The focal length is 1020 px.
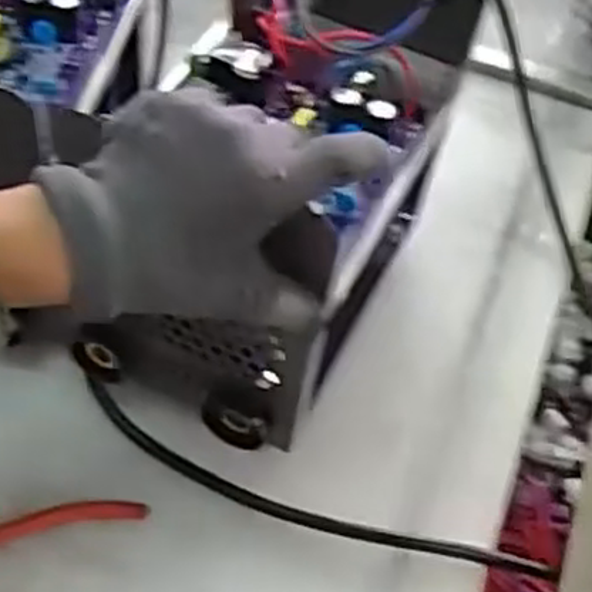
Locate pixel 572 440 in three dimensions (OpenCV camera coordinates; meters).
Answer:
(0.178, 0.093, 0.663)

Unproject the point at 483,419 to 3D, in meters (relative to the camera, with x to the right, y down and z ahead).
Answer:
(0.119, 0.079, 0.657)

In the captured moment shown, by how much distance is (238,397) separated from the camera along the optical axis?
56.5 cm

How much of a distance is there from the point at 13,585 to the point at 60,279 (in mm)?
195

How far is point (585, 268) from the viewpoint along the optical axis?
0.752 m

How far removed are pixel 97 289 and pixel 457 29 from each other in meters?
0.292

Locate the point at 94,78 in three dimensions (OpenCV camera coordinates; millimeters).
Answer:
(-127, -136, 634)

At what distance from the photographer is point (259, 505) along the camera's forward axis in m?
0.568

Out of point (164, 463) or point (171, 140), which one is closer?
point (171, 140)

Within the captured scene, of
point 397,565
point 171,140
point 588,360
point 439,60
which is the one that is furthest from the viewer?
point 588,360

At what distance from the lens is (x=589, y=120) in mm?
813

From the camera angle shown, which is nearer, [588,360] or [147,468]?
[147,468]

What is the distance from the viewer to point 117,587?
52.9 cm

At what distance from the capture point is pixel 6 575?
1.710 feet

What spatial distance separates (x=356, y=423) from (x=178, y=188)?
261 millimetres

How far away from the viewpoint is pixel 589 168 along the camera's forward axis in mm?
790

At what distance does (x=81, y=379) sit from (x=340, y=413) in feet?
0.527

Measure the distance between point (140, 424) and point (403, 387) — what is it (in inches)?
6.77

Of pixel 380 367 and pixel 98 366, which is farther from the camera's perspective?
pixel 380 367

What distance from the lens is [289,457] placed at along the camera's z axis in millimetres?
607

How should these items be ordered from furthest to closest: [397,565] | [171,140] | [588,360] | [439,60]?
[588,360] → [439,60] → [397,565] → [171,140]

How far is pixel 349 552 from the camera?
556mm

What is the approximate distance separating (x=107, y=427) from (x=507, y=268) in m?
0.299
